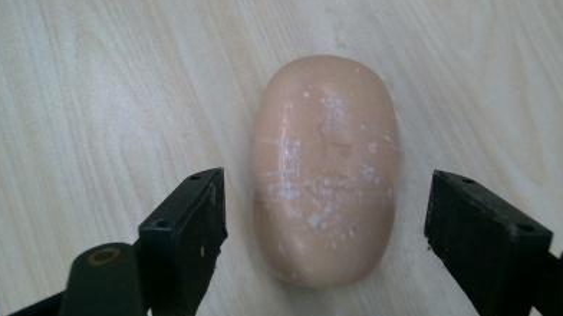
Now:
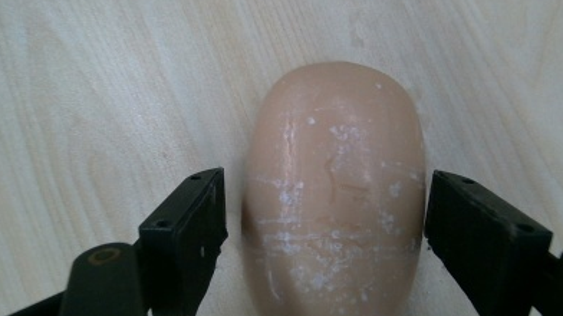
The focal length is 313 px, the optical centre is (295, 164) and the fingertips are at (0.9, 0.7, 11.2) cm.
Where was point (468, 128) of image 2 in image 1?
[433, 111]
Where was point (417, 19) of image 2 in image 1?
[387, 28]
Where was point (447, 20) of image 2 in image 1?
[411, 29]
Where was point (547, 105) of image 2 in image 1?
[494, 93]
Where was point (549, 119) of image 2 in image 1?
[497, 105]
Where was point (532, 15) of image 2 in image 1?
[476, 25]
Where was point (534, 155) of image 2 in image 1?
[488, 133]
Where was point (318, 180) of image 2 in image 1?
[312, 139]
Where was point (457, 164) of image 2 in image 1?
[426, 141]
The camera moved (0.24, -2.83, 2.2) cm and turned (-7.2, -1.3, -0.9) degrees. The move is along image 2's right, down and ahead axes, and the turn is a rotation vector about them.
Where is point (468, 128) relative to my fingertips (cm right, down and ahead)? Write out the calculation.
In image 1: (433, 111)
Lens distortion: small
Without the rotation = (433, 111) rotated by (7.2, 1.3, 0.9) degrees = (447, 71)
Shift in y = 71 - 128 = -57 px
Pixels from centre = 71 - 164 = -93 px
Depth = (focal length * move down - pixels from centre * move ahead) / shift = (313 * (-2.83) - (-93) * 2.2) / (-57) = (-885.79 - (-204.6)) / (-57) = -681.19 / (-57) = 12.0 cm
Right of the camera = (x - centre x) * depth / focal length = (468 - 295) * 12.0 / 313 = 6.6 cm
Down from the camera = (y - centre y) * depth / focal length = (128 - 164) * 12.0 / 313 = -1.4 cm
Offset = (right, down, depth) - fingertips = (6.6, -1.4, 12.0) - (0.9, 0.7, 11.2) = (5.7, -2.1, 0.8) cm
Is that point where the fingertips would close? no
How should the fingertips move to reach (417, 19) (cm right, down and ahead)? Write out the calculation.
In image 1: (387, 28)
Lens distortion: small
Without the rotation = (387, 28) rotated by (7.2, 1.3, 0.9) degrees = (404, -21)
Shift in y = -21 - 19 = -40 px
Pixels from centre = -21 - 164 = -185 px
Depth = (focal length * move down - pixels from centre * move ahead) / shift = (313 * (-2.83) - (-185) * 2.2) / (-40) = (-885.79 - (-407)) / (-40) = -478.79 / (-40) = 12.0 cm
Right of the camera = (x - centre x) * depth / focal length = (417 - 295) * 12.0 / 313 = 4.7 cm
Down from the camera = (y - centre y) * depth / focal length = (19 - 164) * 12.0 / 313 = -5.6 cm
Offset = (right, down, depth) - fingertips = (4.7, -5.6, 12.0) - (0.9, 0.7, 11.2) = (3.8, -6.3, 0.8) cm
Is that point where the fingertips would close? no
